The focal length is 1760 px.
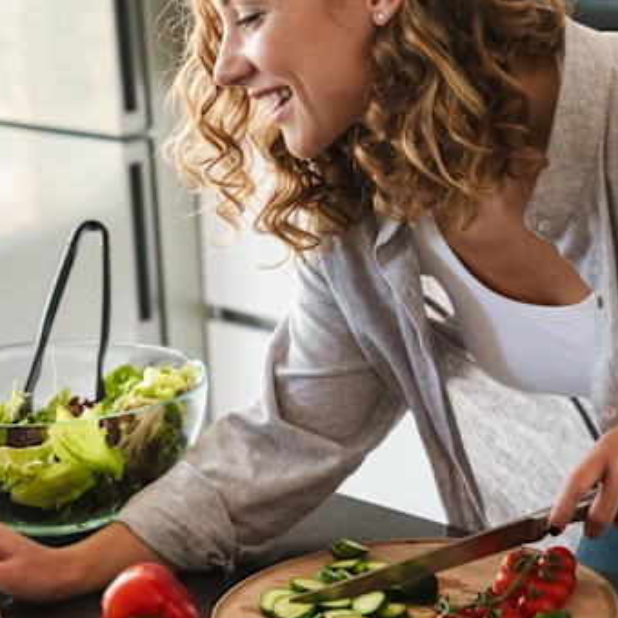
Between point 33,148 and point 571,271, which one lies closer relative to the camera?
point 571,271

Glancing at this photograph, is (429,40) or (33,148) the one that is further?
(33,148)

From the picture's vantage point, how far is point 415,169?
5.14ft

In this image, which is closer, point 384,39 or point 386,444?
point 384,39

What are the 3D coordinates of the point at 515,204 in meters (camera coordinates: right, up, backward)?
(0.20, 0.10, -1.68)

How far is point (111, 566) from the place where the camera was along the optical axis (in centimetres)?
148

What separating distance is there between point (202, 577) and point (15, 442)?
0.68 ft

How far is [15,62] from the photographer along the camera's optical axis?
365cm

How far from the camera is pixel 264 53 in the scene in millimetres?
1523

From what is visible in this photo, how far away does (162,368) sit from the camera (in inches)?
69.0

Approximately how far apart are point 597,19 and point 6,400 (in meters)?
2.06

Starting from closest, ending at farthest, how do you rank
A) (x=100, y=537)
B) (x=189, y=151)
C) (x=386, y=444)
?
(x=100, y=537) → (x=189, y=151) → (x=386, y=444)

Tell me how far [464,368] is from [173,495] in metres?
0.39

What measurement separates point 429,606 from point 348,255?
0.42m

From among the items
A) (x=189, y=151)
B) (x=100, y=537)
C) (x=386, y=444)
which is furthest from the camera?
(x=386, y=444)

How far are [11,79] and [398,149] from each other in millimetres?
2248

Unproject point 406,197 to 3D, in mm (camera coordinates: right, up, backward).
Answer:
(88, 101, -1591)

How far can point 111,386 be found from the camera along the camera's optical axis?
5.72 ft

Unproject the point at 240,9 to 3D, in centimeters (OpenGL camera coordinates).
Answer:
(-6, 26, -153)

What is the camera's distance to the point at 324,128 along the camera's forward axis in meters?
1.59

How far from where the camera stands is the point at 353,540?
5.14 ft

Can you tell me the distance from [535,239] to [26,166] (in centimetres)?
220

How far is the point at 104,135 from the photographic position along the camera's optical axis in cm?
356
